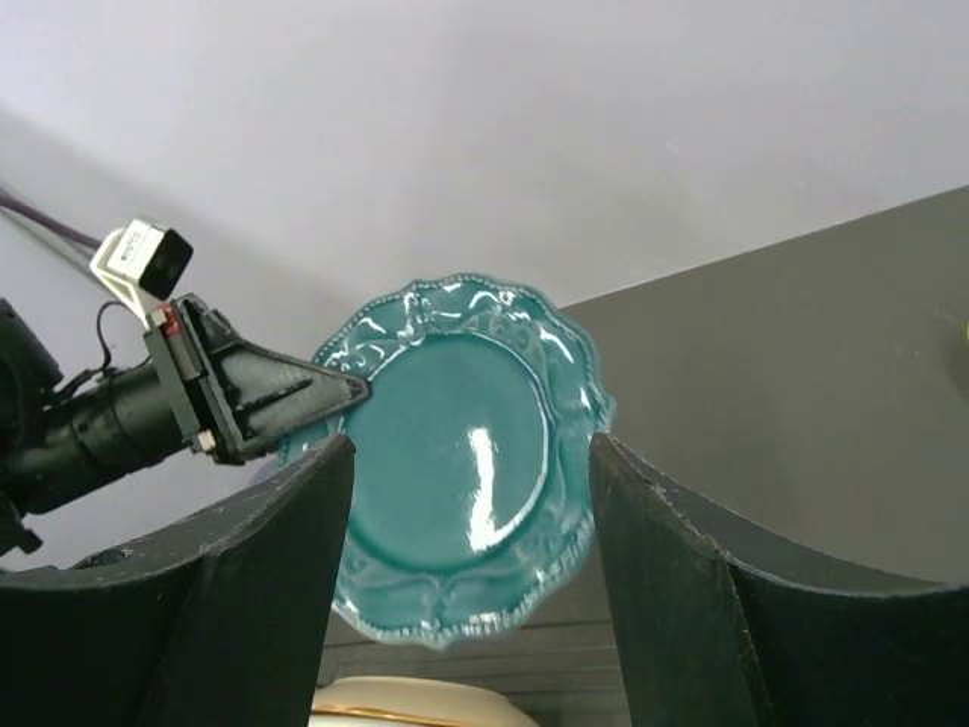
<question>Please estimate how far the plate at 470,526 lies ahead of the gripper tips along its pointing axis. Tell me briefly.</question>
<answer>Approximately 5.6 cm.</answer>
